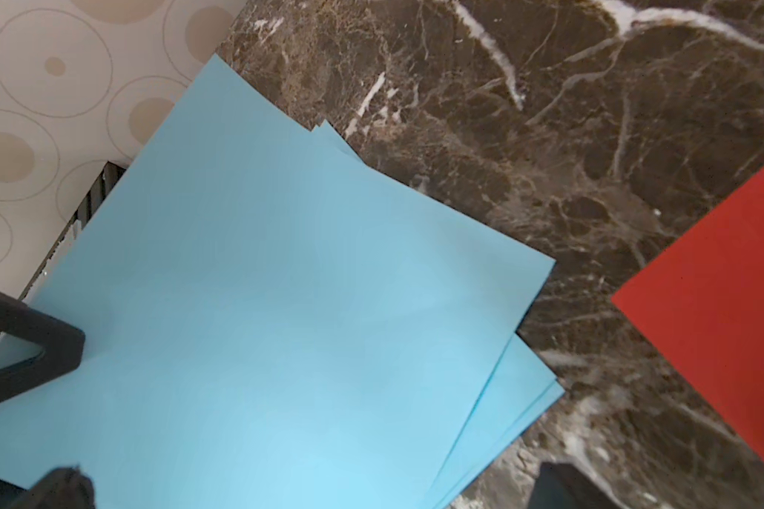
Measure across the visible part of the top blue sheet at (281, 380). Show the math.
Physical span ≈ 15.5 cm
Edges: (73, 247), (433, 477)
Apparent span = √((433 - 73)² + (477 - 247)²) = 427 px
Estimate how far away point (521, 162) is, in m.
0.200
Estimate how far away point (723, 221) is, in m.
0.146
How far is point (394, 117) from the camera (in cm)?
26.0
